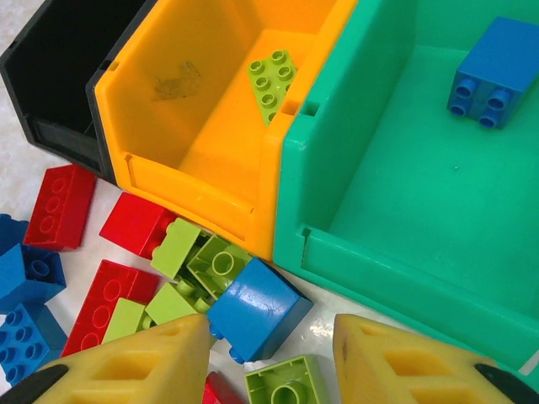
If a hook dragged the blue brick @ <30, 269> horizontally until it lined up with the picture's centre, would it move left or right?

Right.

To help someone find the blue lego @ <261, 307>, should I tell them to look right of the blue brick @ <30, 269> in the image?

Yes.

